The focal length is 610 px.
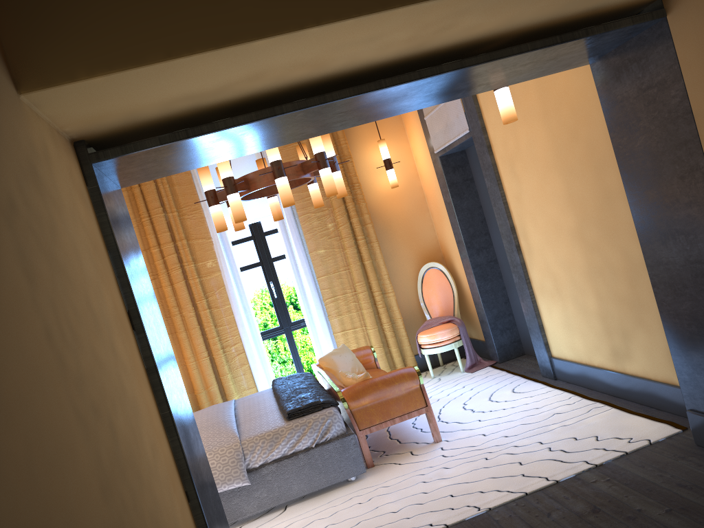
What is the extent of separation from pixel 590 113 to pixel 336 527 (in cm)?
289

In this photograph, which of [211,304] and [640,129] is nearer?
[640,129]

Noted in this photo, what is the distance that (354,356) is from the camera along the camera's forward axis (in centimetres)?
565

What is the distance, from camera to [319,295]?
6.56 metres

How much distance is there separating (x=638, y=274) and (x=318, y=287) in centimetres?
355

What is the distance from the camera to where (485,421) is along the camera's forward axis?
181 inches

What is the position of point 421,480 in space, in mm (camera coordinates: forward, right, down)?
(3875, 444, 1293)

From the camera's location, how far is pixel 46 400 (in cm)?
113

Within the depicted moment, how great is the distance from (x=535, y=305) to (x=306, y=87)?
333cm

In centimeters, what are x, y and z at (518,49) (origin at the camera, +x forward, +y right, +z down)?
(249, 68, -93)

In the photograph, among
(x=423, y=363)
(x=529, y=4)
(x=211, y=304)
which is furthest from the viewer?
(x=423, y=363)

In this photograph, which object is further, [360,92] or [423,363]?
[423,363]

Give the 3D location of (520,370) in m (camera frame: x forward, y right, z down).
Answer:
(5.67, 1.57, 0.88)

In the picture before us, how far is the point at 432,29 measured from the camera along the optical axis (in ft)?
6.97

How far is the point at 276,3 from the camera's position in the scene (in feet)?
5.77

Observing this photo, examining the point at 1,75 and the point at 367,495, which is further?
the point at 367,495

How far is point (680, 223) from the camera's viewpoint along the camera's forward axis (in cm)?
292

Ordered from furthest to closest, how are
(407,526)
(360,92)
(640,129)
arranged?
(407,526) > (640,129) > (360,92)

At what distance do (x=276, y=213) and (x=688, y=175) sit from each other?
3166mm

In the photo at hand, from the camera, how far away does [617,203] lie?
12.1 feet

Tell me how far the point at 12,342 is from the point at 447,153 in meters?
5.30

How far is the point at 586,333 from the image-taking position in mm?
4456

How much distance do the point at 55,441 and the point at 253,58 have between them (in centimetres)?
126
